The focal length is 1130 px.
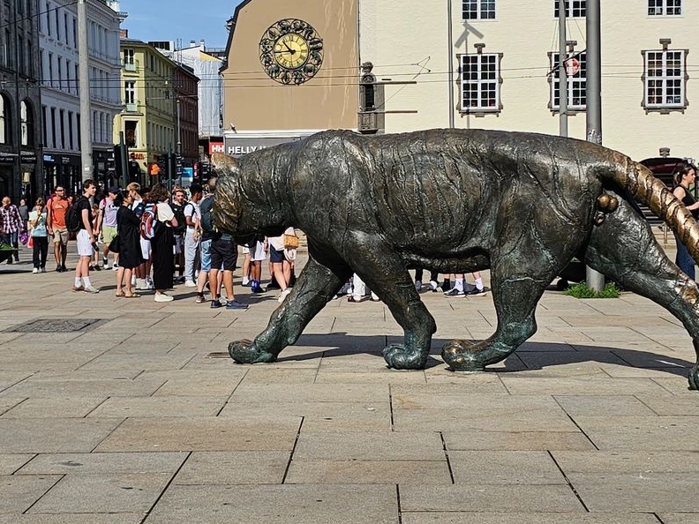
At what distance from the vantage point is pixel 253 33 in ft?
180

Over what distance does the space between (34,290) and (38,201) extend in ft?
18.5

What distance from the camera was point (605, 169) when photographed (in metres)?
8.34

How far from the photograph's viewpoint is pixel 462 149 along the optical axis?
8.56 metres

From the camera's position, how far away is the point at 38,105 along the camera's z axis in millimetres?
63721

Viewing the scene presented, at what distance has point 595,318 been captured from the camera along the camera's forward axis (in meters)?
13.3

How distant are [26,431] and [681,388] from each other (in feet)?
15.2

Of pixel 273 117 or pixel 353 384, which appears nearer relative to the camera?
pixel 353 384

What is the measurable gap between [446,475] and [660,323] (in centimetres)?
746

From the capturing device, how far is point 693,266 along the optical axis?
14.8m

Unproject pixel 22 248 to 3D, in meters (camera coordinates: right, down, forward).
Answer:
(-10.04, -0.42, 34.52)

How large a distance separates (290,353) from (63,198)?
48.8ft

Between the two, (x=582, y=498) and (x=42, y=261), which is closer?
(x=582, y=498)

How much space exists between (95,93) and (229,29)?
23.7m

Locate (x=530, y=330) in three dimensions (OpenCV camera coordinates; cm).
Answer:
(138, 52, 861)

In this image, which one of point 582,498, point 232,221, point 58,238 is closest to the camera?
point 582,498

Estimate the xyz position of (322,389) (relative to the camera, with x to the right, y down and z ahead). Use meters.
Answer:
(-0.20, 0.94, 8.35)

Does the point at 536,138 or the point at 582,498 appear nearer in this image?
the point at 582,498

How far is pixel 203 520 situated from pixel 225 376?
13.3ft

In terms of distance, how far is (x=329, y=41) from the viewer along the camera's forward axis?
2181 inches

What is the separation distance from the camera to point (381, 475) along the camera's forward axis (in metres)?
5.81

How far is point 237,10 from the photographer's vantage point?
54.9 m

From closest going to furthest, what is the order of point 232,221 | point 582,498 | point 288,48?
point 582,498 < point 232,221 < point 288,48
